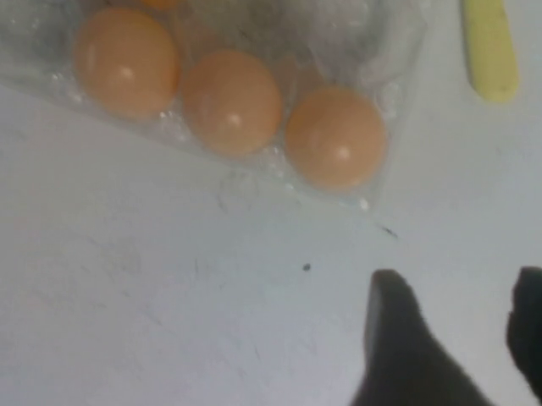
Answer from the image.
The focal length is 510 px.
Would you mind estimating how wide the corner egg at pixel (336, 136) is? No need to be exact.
5 cm
